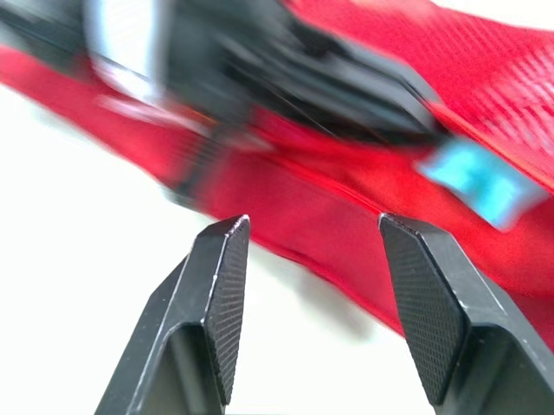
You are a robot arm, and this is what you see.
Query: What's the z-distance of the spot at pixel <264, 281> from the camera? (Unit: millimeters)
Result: 132 millimeters
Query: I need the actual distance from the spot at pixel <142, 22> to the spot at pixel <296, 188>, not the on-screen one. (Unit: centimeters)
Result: 8.2 centimeters
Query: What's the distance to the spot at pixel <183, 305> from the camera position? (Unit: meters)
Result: 0.061 meters
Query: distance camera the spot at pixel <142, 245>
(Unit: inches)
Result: 5.6 inches
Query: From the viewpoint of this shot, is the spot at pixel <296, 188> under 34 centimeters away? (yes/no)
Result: Yes
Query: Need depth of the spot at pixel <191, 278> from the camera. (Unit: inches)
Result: 2.6 inches
